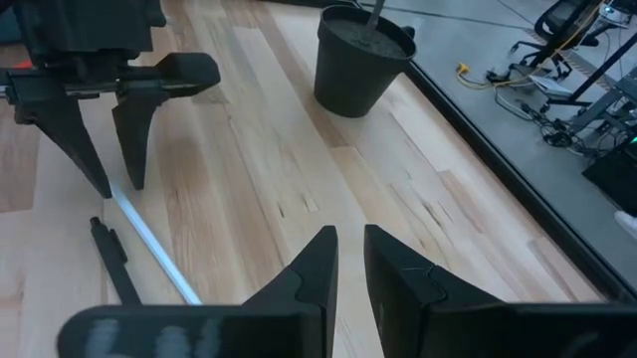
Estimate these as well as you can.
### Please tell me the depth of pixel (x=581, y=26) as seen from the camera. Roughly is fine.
2.77 m.

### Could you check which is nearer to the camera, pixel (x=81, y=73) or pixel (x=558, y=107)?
Pixel (x=81, y=73), by the look of it.

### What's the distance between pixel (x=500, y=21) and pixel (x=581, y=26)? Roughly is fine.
Roughly 1.53 m in a straight line.

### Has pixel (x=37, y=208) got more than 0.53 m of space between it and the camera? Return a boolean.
false

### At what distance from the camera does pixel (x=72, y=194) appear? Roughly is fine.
Close to 0.25 m.

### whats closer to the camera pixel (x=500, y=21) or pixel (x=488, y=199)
Pixel (x=488, y=199) is in front.

